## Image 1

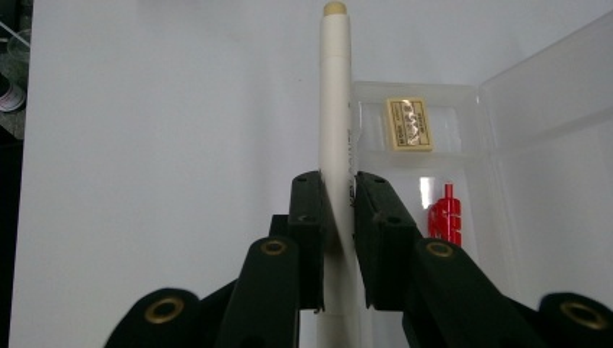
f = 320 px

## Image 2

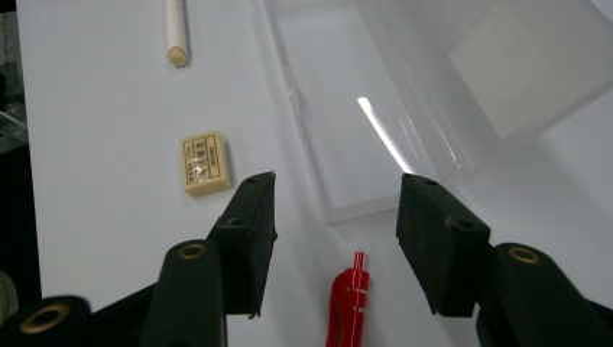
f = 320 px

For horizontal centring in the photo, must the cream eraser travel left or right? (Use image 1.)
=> Left.
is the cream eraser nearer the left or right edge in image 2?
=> Left.
